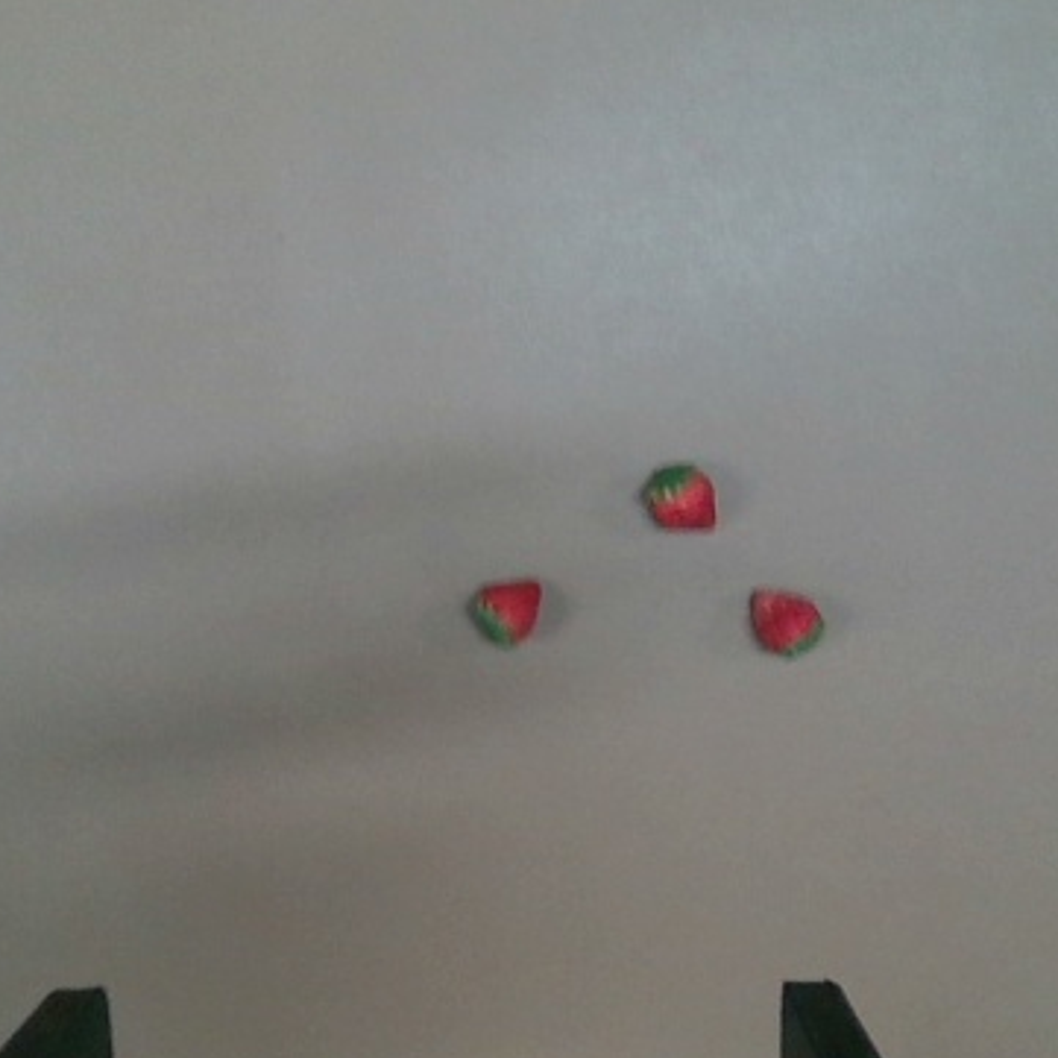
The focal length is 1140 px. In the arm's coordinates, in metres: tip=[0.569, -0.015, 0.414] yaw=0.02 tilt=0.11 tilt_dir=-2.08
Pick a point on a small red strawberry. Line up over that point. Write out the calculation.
Small red strawberry: pixel (681, 496)
Going straight down, the gripper lands at: (539, 528)
Error right in the picture ≈ 0.069 m
Error up in the picture ≈ 0.019 m
Picture right, in the arm's axes = (cos(yaw), sin(yaw)) = (cos(0.02), sin(0.02)) = (1.000, 0.020)
Picture up, in the arm's axes = (-sin(yaw), cos(yaw)) = (-0.020, 1.000)
Move = error right × picture right + error up × picture up = 0.069 × (1.000, 0.020) + 0.019 × (-0.020, 1.000) = (0.069, 0.020) m
Goal = tip + move = (0.569, -0.015) + (0.069, 0.020) = (0.638, 0.005) m
Length of the move = √(0.069² + 0.020²) = 0.072 m
Lined up already (within 0.02 m)? 0.072 ≥ 0.02, so no
